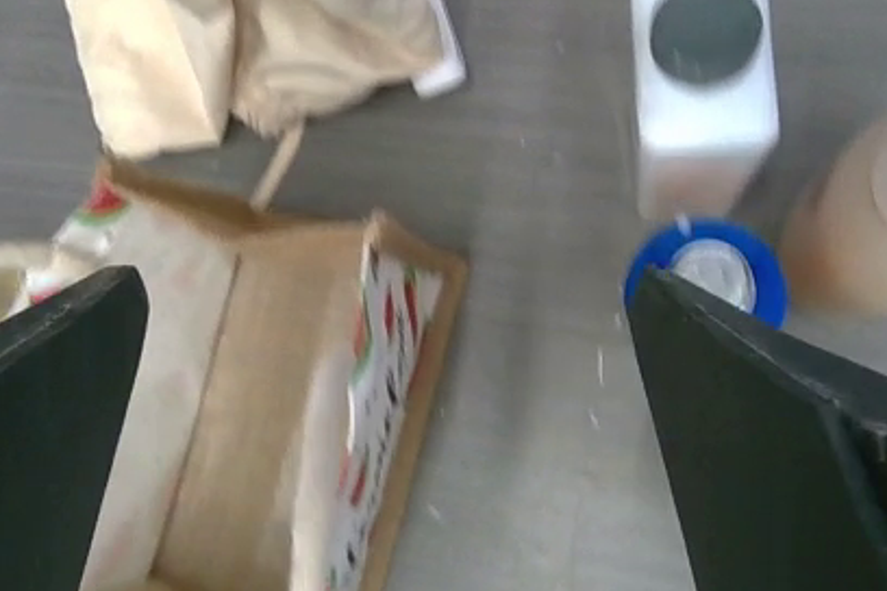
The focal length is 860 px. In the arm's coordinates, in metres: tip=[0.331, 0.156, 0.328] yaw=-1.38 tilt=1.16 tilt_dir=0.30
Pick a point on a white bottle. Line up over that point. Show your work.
White bottle: at (701, 9)
Where the gripper would land: (549, 375)
Offset right in the picture: about 0.071 m
Offset up in the picture: about 0.106 m
Picture right, in the arm's axes = (cos(yaw), sin(yaw)) = (cos(-1.38), sin(-1.38)) = (0.190, -0.982)
Picture up, in the arm's axes = (-sin(yaw), cos(yaw)) = (0.982, 0.190)
Move = offset right * picture right + offset up * picture up = 0.071 * (0.190, -0.982) + 0.106 * (0.982, 0.190) = (0.118, -0.050) m
Goal = tip + move = (0.331, 0.156) + (0.118, -0.050) = (0.449, 0.106) m
Length of the move = sqrt(0.118^2 + (-0.050)^2) = 0.128 m
Lined up before the move (within 0.02 m)? 0.128 >= 0.02, so no
